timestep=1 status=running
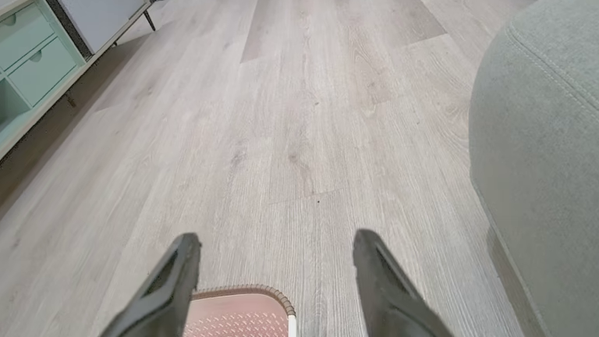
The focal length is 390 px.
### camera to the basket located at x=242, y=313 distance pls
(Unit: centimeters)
54.7 centimetres

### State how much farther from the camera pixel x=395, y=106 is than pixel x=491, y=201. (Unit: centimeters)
55.0 centimetres

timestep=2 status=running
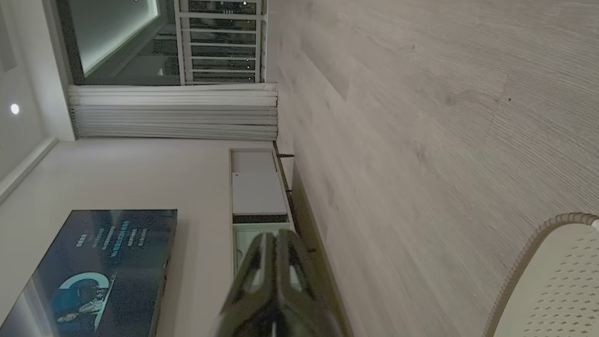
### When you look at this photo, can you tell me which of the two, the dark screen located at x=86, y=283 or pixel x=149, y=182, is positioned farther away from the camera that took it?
pixel x=149, y=182

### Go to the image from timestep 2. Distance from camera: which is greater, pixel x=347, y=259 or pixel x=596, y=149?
pixel x=347, y=259

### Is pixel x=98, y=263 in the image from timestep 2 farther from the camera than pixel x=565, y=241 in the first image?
yes

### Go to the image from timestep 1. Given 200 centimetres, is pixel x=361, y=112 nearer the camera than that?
yes

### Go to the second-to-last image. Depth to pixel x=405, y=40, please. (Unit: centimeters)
133.2 centimetres

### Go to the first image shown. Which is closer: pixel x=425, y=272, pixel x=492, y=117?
pixel x=492, y=117

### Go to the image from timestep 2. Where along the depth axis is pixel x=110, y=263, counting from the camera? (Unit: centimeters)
205.1 centimetres

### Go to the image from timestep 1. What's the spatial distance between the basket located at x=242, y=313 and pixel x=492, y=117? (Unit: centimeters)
40.8 centimetres

